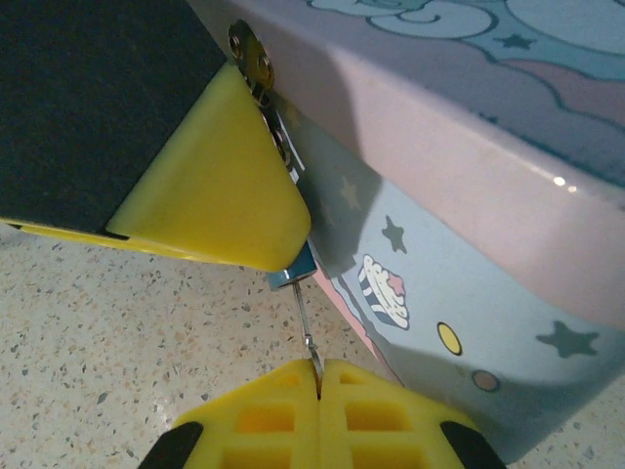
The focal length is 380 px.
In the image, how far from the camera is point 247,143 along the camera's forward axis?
2.72 inches

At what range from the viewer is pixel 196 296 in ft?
0.59

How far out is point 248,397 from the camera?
0.238ft

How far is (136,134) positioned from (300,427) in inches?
2.10

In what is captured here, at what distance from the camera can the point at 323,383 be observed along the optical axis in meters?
0.08

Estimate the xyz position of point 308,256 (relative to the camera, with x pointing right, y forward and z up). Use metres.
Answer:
(-0.001, 0.093, -0.004)

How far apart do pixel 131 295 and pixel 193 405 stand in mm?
67

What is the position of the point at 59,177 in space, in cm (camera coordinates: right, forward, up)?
(-3.7, 5.5, 0.9)

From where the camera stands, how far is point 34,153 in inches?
2.08

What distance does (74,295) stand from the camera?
0.20 metres

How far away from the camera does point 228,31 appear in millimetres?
85

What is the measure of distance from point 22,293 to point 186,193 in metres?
0.20

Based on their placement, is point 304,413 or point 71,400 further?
point 71,400

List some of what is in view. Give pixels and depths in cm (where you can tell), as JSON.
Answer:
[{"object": "padlock", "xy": [291, 277], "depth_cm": 9.2}, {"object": "key", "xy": [305, 327]}]

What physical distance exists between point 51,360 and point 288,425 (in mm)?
165

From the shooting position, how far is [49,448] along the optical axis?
0.16 metres

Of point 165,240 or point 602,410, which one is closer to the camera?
point 165,240

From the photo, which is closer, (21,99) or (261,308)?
(21,99)
